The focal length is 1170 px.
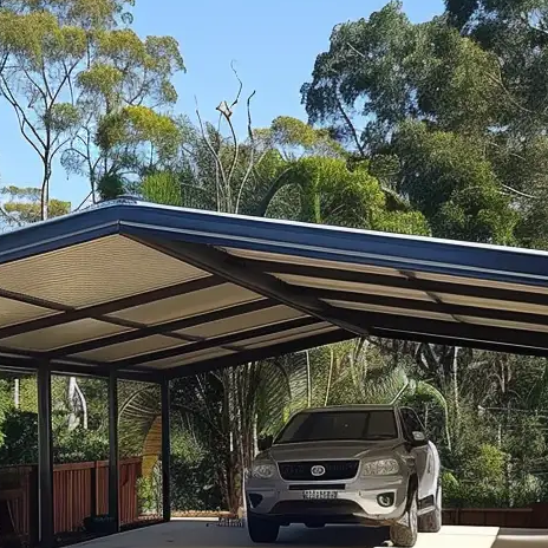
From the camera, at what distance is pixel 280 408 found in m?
20.6

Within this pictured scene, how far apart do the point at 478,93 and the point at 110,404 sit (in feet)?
56.6

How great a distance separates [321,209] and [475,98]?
11.9 m

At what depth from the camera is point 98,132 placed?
3978 centimetres

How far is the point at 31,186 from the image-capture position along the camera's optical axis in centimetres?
4525

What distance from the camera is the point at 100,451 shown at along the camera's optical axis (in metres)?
22.7

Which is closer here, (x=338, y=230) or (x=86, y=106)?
(x=338, y=230)

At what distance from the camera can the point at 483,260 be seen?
861 cm

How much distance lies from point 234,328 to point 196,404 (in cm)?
557

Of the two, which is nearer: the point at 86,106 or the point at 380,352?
the point at 380,352

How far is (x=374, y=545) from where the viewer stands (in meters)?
15.3

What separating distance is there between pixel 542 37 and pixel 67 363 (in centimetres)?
1940

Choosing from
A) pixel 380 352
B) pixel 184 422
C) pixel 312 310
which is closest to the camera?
pixel 312 310

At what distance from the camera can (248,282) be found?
1158cm

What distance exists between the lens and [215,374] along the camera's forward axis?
20508 millimetres

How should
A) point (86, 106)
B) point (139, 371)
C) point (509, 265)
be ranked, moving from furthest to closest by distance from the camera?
1. point (86, 106)
2. point (139, 371)
3. point (509, 265)

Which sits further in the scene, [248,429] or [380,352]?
[380,352]

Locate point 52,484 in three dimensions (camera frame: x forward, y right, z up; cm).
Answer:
(1587, -305, -290)

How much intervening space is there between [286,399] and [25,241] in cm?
1185

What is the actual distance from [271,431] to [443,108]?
1427cm

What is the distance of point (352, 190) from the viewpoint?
2365cm

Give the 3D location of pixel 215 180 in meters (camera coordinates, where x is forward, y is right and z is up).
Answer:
(20.45, -1.02, 1.61)

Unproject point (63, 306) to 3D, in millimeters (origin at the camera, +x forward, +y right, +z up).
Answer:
(12220, -2209, -340)
